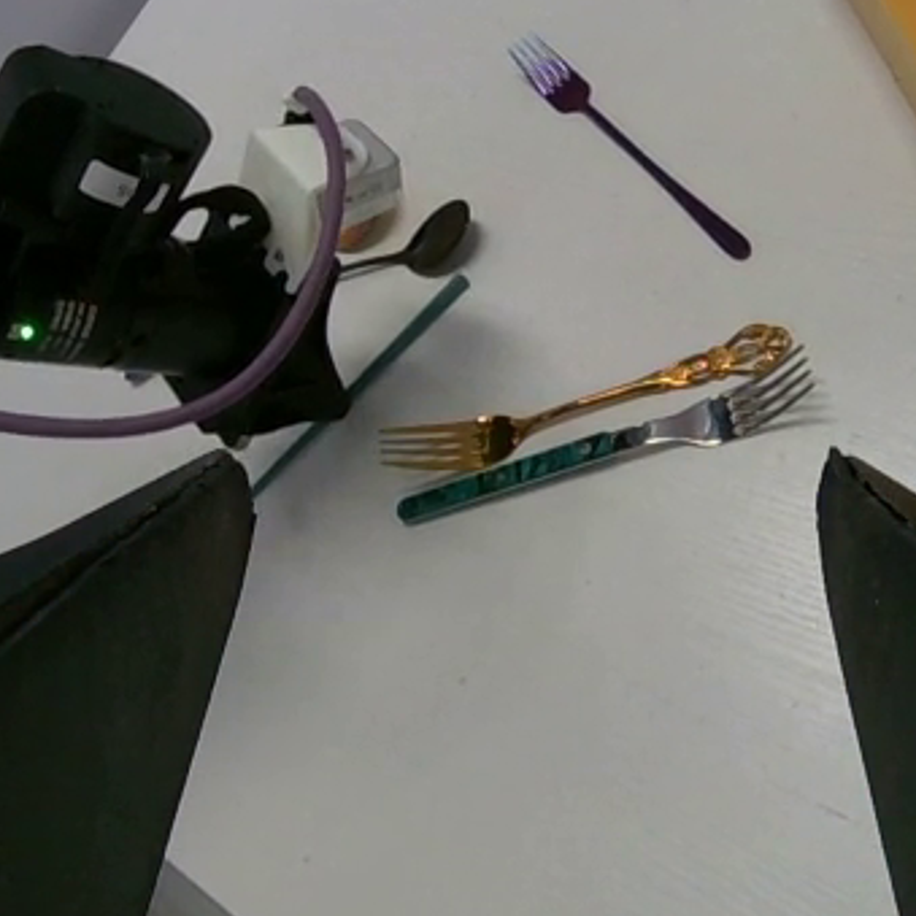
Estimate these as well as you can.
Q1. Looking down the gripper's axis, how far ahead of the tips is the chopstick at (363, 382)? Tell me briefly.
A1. 10.7 inches.

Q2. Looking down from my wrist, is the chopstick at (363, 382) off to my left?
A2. yep

